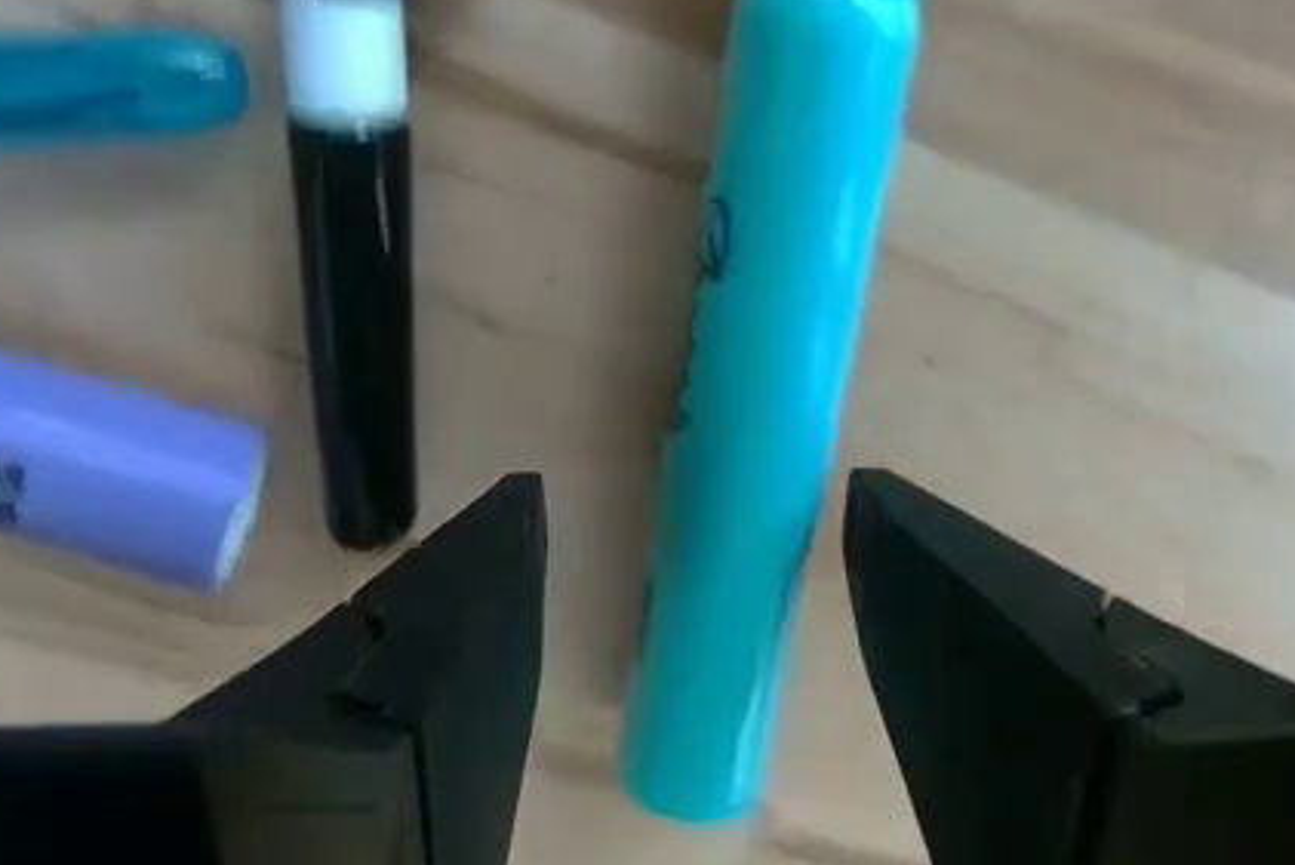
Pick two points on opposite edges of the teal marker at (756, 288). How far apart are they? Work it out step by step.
Physical span ≈ 1.7 cm
Endpoints: (698, 276), (864, 312)
Span in the image = √((864 - 698)² + (312 - 276)²) = 170 px
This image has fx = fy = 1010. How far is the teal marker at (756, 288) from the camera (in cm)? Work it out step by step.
Distance = focal length · physical span / span in the image = 1010 · 1.7 / 170 = 10.1 cm
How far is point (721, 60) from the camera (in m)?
0.103
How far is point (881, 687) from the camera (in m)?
0.096
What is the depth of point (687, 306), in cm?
11.3
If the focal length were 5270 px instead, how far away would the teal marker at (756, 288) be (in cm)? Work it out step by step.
Distance = focal length · physical span / span in the image = 5270 · 1.7 / 170 = 52.7 cm
